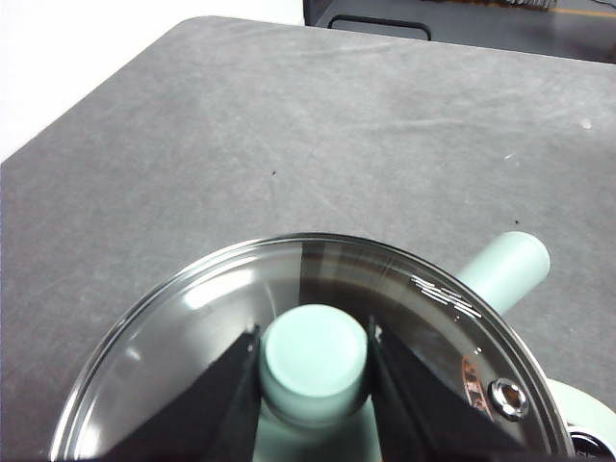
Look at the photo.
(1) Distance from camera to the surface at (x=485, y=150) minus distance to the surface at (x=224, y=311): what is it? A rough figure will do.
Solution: roughly 31 centimeters
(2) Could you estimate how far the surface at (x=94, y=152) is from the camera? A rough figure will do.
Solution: roughly 49 centimeters
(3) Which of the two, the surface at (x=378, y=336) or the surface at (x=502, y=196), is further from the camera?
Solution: the surface at (x=502, y=196)
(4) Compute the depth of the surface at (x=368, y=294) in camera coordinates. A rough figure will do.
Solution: roughly 18 centimeters
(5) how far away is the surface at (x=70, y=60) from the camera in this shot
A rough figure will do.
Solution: roughly 54 centimeters
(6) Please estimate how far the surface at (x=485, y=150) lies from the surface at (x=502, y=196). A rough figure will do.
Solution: roughly 8 centimeters
